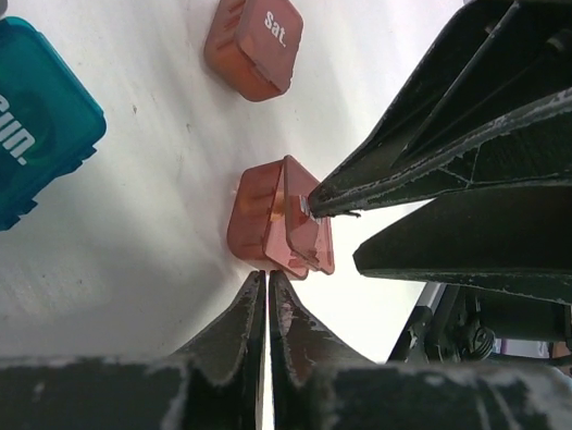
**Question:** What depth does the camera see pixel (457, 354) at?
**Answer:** approx. 31.2 cm

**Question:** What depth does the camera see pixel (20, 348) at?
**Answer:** approx. 9.6 cm

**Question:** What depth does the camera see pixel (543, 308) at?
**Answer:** approx. 30.9 cm

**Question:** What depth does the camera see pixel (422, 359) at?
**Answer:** approx. 28.0 cm

